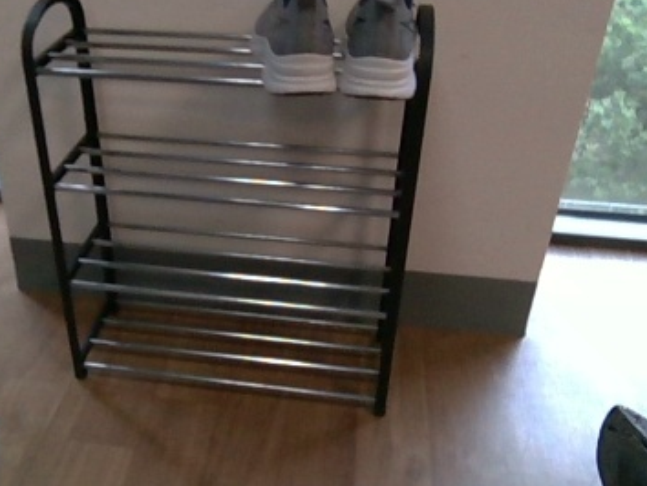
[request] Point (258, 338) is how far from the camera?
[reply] 1.152 m.
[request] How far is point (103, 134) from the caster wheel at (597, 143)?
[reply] There isn't a caster wheel in this view.
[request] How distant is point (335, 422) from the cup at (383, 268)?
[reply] No cup in view, so I can't say.
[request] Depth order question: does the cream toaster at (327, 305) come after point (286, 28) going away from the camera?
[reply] The camera can't see the cream toaster from here.
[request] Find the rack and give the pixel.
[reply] (46, 163)
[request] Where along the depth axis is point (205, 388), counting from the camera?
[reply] 1.074 m.
